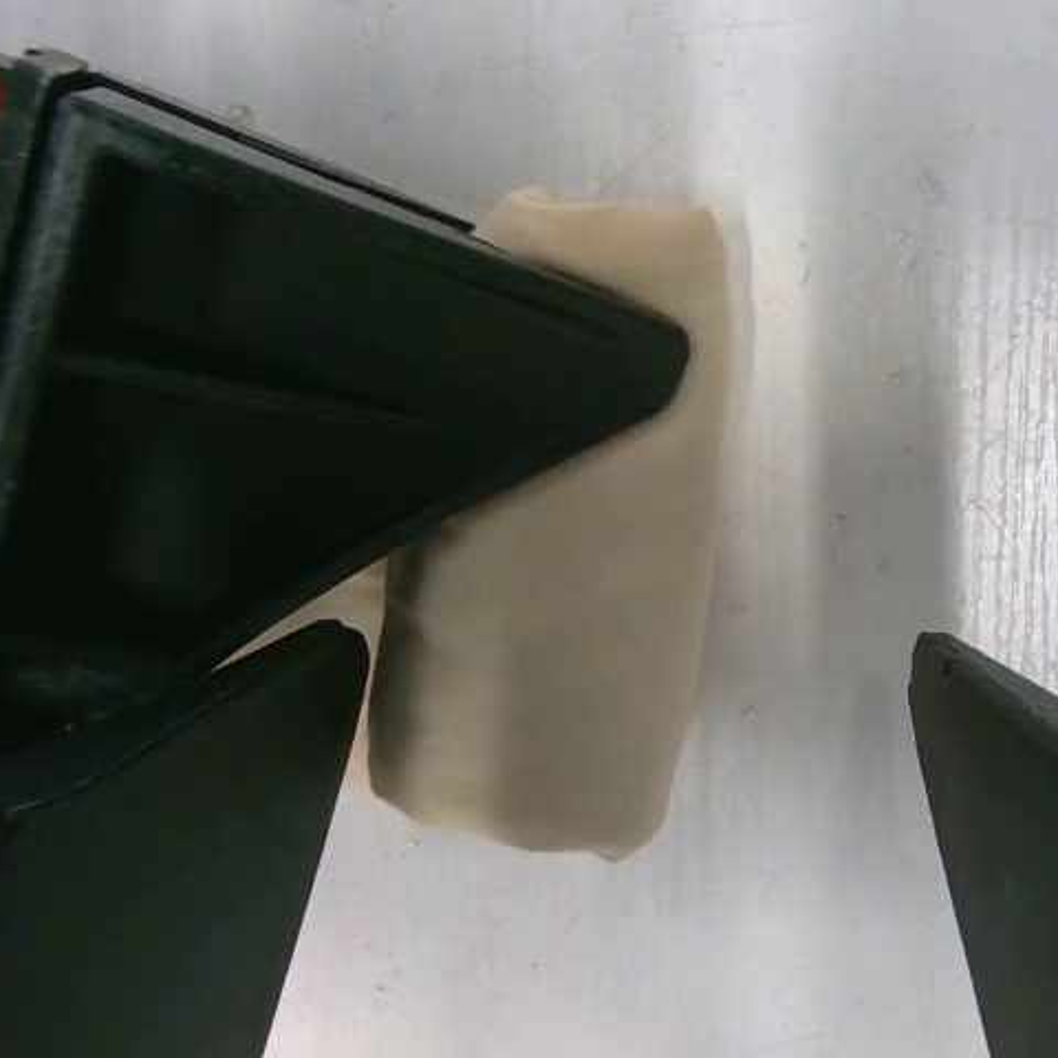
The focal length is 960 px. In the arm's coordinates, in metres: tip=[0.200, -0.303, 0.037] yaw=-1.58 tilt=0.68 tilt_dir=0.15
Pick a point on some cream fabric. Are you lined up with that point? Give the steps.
Cream fabric: at (549, 594)
Where the gripper would land if lowered straight down: (631, 649)
Error right in the picture ~ -0.011 m
Error up in the picture ~ 0.011 m
Picture right, in the arm's axes = (cos(yaw), sin(yaw)) = (cos(-1.58), sin(-1.58)) = (-0.009, -1.000)
Picture up, in the arm's axes = (-sin(yaw), cos(yaw)) = (1.000, -0.009)
Move = error right * picture right + error up * picture up = -0.011 * (-0.009, -1.000) + 0.011 * (1.000, -0.009) = (0.011, 0.011) m
Goal = tip + move = (0.200, -0.303) + (0.011, 0.011) = (0.211, -0.292) m
Length of the move = sqrt(0.011**2 + 0.011**2) = 0.016 m
Lined up (within 0.02 m)? 0.016 < 0.02, so yes
